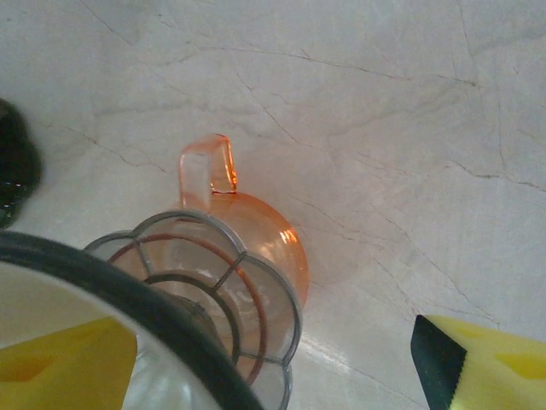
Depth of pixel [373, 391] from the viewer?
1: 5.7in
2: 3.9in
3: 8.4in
3: 8.4in
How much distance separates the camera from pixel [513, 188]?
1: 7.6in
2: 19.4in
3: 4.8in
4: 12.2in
1: 7.6in
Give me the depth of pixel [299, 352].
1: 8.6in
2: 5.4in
1: 8.6in
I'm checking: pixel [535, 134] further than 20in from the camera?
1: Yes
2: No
2: No
